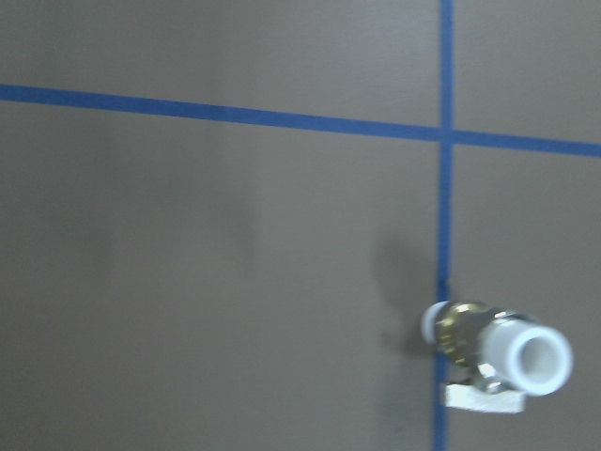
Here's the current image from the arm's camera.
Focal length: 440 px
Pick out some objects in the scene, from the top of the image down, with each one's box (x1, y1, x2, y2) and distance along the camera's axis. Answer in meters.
white and metal cylinder: [422, 302, 573, 397]; 0.210 m
white rectangular piece: [444, 383, 525, 413]; 0.249 m

